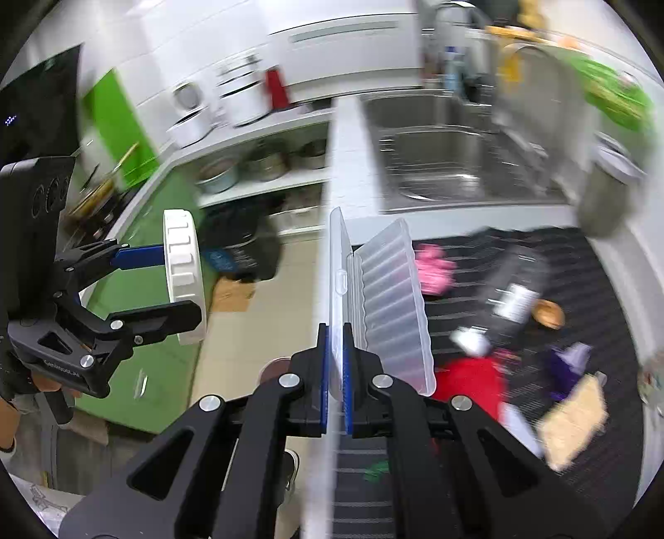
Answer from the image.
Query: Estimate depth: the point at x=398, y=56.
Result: 687 mm.
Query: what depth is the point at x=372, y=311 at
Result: 162 mm.
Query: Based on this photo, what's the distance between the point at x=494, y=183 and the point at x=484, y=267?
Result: 345 mm.
